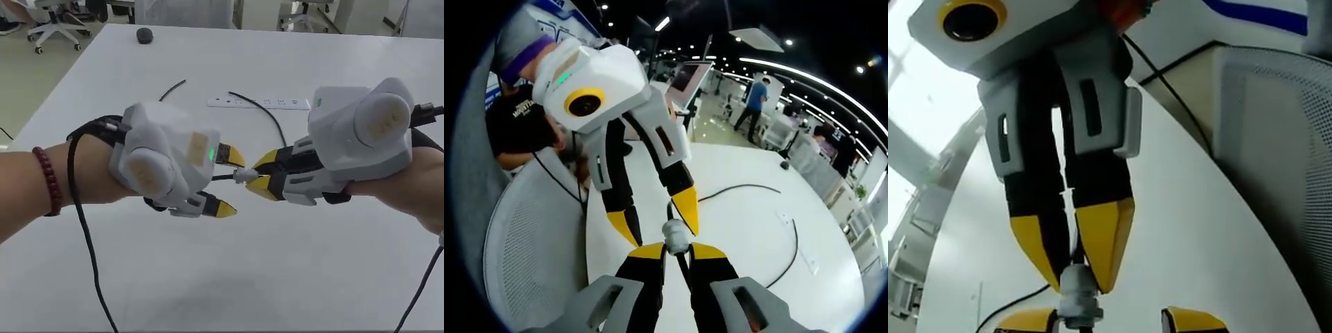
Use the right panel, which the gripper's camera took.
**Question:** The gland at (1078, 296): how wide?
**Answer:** 1.9 cm

